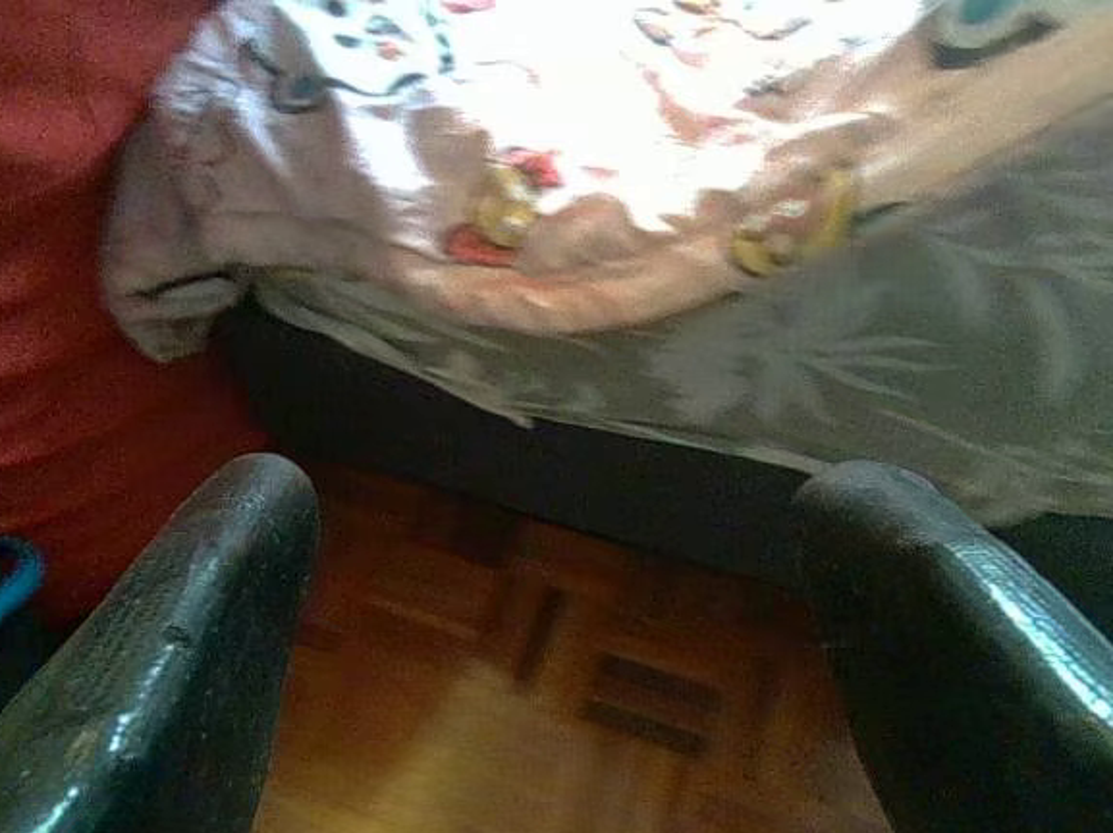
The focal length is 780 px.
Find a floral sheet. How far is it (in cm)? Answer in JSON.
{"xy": [527, 164], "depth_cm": 52.1}
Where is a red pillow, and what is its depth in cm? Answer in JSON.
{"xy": [60, 81], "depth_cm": 54.5}
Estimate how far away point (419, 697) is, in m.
0.78
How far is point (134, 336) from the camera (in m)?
0.72
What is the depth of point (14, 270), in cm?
59.5
